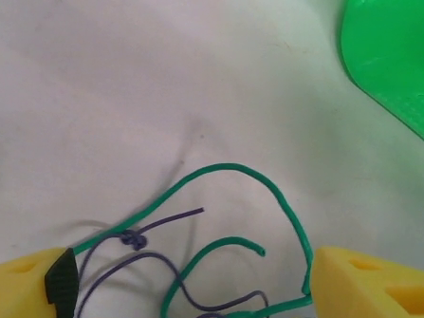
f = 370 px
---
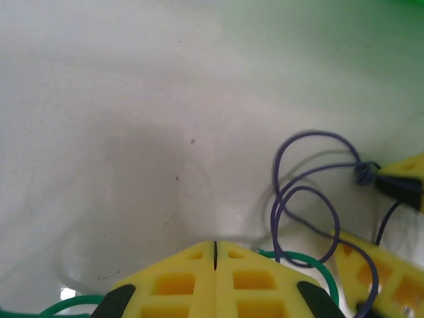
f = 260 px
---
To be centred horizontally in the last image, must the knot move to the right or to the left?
Left.

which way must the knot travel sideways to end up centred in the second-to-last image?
Right.

